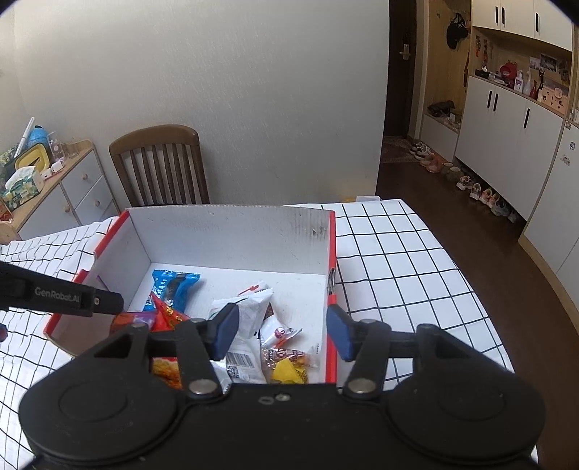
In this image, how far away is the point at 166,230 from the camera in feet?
1.11

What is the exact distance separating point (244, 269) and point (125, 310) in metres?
0.18

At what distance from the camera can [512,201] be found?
4.599ft

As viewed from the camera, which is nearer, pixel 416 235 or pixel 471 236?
pixel 416 235

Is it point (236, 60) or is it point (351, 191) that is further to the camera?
point (351, 191)

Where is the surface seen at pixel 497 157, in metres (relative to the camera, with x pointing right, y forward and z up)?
(1.586, 1.455, 0.663)

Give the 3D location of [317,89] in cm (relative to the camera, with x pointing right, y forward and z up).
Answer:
(13.1, 91.5, 61.2)

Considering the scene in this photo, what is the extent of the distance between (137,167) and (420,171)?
2.20 m

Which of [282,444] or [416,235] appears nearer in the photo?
[282,444]

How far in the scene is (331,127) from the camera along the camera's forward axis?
3.393 ft

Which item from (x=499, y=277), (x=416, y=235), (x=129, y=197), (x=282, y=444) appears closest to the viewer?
(x=282, y=444)

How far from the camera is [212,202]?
3.953 ft

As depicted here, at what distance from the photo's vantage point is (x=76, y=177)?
792mm

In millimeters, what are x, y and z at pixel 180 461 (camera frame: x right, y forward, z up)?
(-18, 34, -38)

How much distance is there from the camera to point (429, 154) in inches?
86.87

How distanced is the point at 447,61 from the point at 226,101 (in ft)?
8.16

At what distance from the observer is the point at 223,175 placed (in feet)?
3.69

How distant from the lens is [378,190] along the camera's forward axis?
1924mm

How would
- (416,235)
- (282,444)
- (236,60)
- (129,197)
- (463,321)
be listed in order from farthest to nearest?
(129,197) > (236,60) > (416,235) > (463,321) > (282,444)

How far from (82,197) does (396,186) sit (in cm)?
205.0

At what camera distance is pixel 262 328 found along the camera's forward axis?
27.2 centimetres

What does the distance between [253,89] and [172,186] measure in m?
0.52

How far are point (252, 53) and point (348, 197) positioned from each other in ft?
2.63
